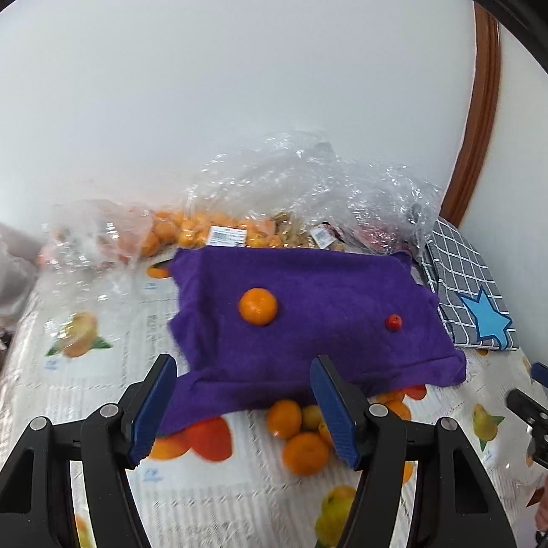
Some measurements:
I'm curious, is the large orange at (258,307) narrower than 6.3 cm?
Yes.
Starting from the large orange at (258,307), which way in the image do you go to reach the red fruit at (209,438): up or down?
down
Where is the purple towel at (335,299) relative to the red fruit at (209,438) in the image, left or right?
right
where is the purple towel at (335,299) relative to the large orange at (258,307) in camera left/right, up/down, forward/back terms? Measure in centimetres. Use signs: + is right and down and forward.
11.2, -0.6, 6.4
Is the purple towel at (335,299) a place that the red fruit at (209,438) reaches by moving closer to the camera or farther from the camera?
farther
